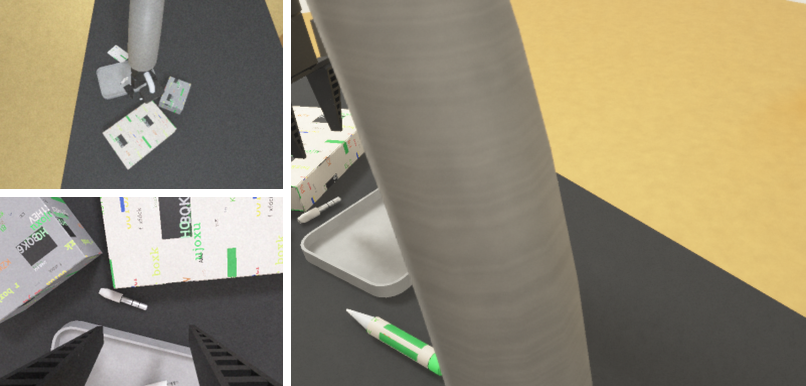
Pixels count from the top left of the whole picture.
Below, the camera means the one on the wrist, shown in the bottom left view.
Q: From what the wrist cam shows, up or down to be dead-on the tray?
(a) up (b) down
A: (b) down
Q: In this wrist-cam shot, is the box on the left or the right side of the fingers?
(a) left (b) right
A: (a) left
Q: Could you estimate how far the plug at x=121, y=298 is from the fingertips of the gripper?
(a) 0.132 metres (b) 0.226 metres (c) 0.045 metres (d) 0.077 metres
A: (d) 0.077 metres
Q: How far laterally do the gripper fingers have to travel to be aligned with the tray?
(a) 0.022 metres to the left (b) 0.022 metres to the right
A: (a) 0.022 metres to the left
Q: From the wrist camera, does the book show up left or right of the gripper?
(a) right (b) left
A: (a) right
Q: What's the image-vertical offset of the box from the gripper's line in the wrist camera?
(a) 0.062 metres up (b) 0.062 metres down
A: (a) 0.062 metres up
